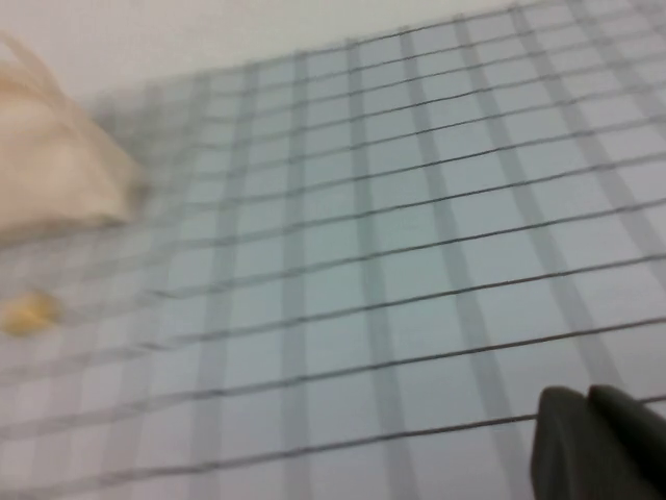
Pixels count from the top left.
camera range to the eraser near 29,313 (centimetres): 42.5
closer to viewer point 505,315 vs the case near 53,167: point 505,315
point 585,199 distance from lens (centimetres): 37.1
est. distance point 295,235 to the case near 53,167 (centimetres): 18.7
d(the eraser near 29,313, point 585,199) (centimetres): 36.1
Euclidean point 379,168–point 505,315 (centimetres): 15.9
